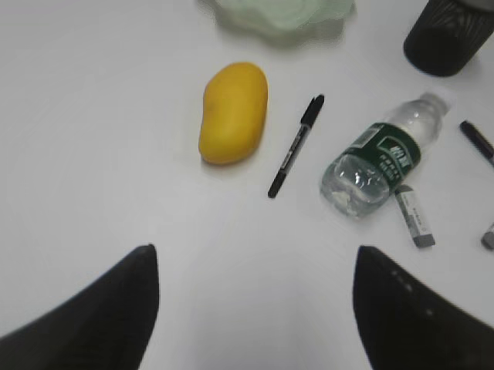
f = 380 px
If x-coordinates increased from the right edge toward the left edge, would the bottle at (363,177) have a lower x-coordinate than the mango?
yes
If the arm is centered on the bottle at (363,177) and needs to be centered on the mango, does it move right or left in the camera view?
left
